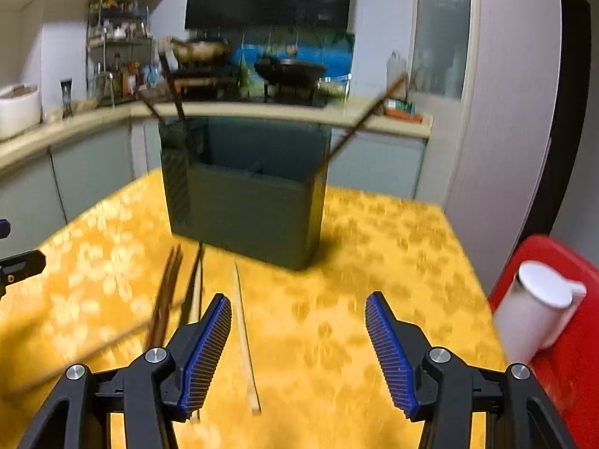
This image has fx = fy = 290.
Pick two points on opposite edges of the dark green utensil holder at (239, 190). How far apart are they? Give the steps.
True size ≈ 16.7 cm
Edges: (232, 251), (246, 118)
Size in pixels = √((246 − 232)² + (251 − 118)²) = 134 px
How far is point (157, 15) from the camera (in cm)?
123.6
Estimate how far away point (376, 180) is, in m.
1.026
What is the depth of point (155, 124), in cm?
103.1
